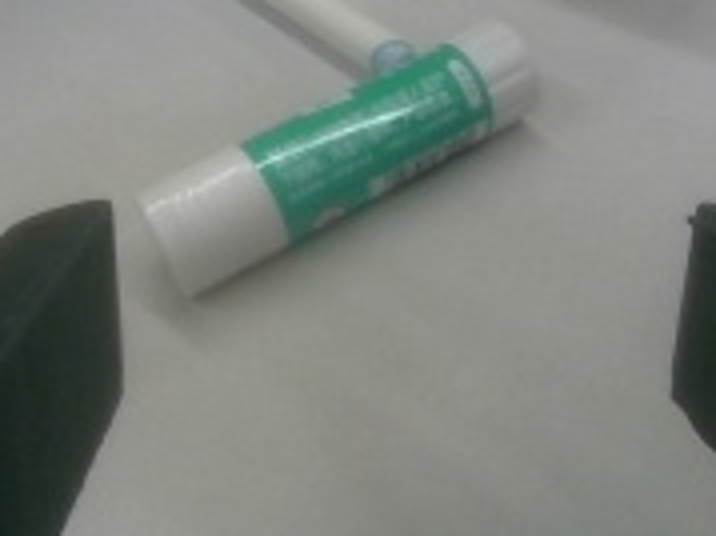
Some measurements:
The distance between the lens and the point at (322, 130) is 190 millimeters.
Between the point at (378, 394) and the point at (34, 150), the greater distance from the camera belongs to the point at (34, 150).
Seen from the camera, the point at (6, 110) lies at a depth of 247 millimeters.
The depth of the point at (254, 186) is 184 millimeters.
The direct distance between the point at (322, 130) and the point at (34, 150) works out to 93 millimeters.
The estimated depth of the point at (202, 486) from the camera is 171 millimeters.
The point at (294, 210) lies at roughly 188 millimeters from the camera.
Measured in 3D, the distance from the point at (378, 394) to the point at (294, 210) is 43 millimeters.
